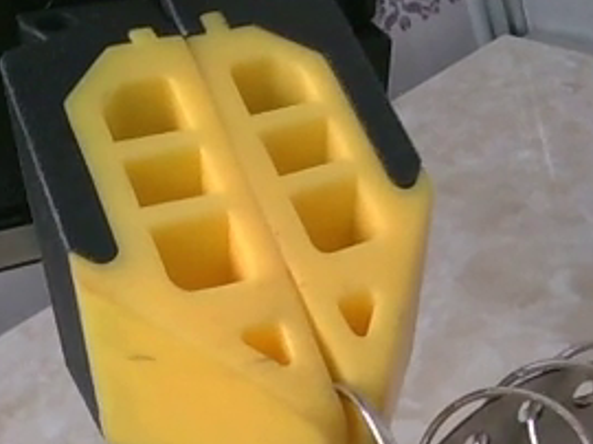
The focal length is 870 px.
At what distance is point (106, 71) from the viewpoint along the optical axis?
0.398ft

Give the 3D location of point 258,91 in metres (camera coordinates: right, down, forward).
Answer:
(-0.006, -0.019, 0.128)

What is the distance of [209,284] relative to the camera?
114 millimetres

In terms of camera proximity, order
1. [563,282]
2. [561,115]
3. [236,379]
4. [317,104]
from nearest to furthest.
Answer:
[236,379]
[317,104]
[563,282]
[561,115]

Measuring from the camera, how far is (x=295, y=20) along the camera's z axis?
5.25 inches

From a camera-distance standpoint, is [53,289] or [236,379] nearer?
[236,379]

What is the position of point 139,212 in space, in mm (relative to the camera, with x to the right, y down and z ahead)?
(-20, -1, 110)

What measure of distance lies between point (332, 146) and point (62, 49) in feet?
0.133

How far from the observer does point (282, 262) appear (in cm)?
10.9

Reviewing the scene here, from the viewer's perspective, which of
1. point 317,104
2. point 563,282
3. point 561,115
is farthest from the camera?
point 561,115

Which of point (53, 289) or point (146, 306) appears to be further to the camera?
point (53, 289)

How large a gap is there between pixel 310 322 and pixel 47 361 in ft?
1.967

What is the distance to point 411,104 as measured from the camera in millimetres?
798

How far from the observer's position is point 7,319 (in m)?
0.770

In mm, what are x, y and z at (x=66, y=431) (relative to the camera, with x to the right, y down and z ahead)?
(-156, 143, 578)

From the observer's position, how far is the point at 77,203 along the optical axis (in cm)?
10.9

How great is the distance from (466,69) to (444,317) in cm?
35.5

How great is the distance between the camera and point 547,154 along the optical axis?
646mm

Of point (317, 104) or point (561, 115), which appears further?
point (561, 115)

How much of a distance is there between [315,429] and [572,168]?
55.6 centimetres

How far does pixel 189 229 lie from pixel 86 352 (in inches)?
0.81

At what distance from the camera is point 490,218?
0.603 m

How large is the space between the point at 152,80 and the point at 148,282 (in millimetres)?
32
